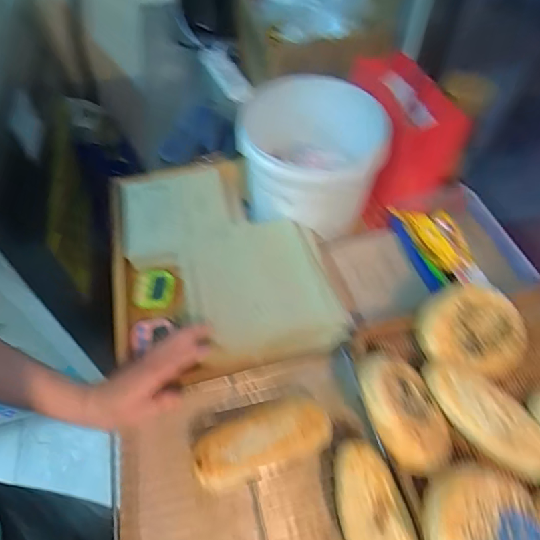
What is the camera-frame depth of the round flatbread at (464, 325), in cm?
49.2
